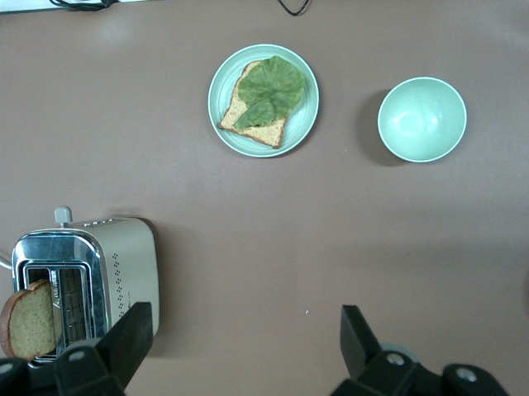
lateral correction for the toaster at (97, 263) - Left: 24cm
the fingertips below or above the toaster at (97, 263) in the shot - Below
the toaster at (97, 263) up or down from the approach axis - Down
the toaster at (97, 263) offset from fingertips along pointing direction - 29cm
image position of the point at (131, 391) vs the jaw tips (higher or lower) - Lower
